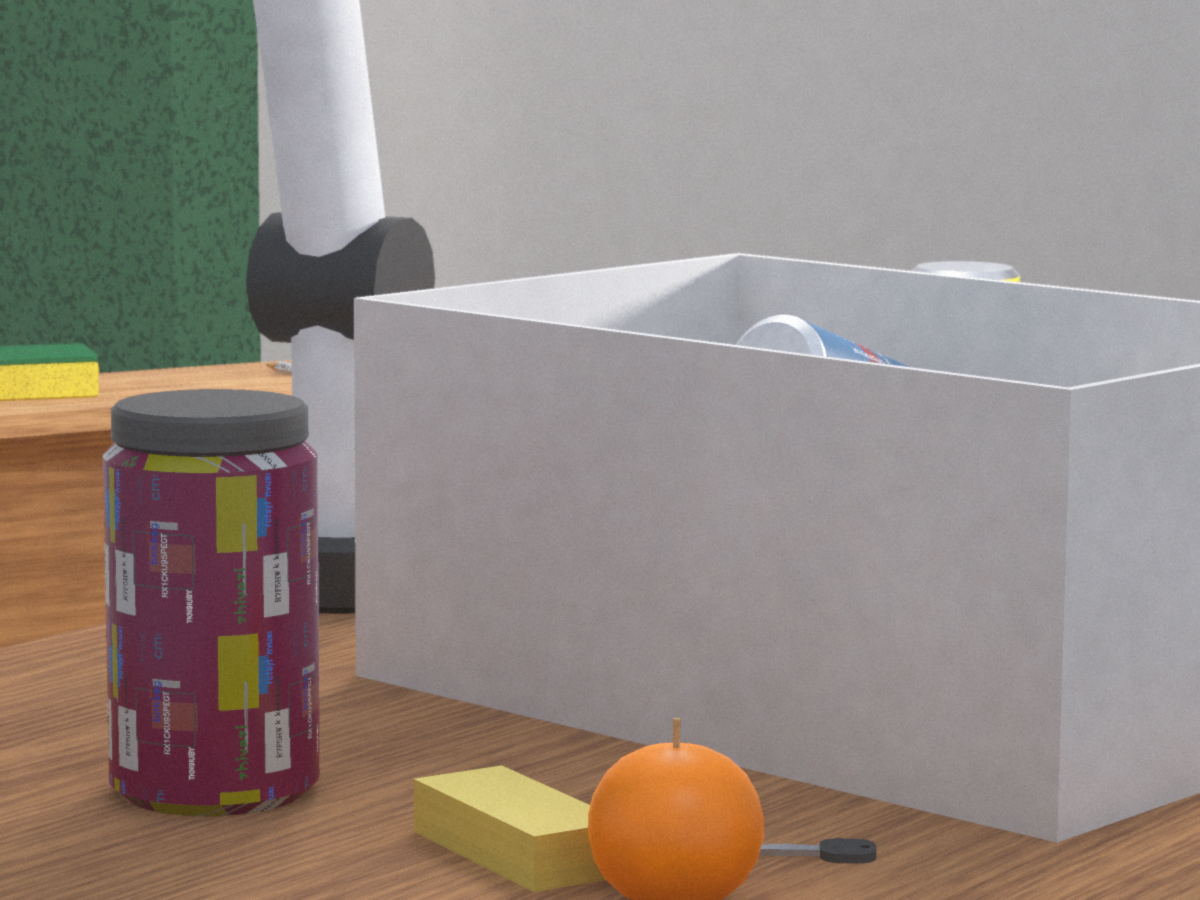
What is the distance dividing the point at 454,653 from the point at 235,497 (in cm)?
23.0

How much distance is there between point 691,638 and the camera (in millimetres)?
1359

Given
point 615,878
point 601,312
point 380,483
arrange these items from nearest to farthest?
point 615,878, point 380,483, point 601,312

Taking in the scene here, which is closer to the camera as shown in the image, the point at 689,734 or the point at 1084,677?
the point at 1084,677

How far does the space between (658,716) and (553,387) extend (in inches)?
5.64

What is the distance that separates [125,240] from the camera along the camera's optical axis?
3.778 metres

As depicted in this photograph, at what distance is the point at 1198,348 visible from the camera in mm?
1480

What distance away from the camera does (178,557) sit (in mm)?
1251

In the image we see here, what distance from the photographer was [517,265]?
425.9 centimetres

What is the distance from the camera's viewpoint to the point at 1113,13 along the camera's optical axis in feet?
15.311

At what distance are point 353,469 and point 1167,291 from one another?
129.92 inches

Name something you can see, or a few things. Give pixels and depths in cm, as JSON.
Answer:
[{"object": "key", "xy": [827, 850], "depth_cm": 122.1}, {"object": "block", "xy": [508, 826], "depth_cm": 119.2}]

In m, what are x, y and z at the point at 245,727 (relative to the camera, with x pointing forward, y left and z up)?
(1.264, 0.134, -0.105)

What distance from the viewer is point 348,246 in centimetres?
160.6

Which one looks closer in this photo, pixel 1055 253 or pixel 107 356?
pixel 107 356

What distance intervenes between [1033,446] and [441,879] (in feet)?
0.879

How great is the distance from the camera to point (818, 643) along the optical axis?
51.71 inches

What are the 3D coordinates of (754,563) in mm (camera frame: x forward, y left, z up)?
(1331, -61, -45)
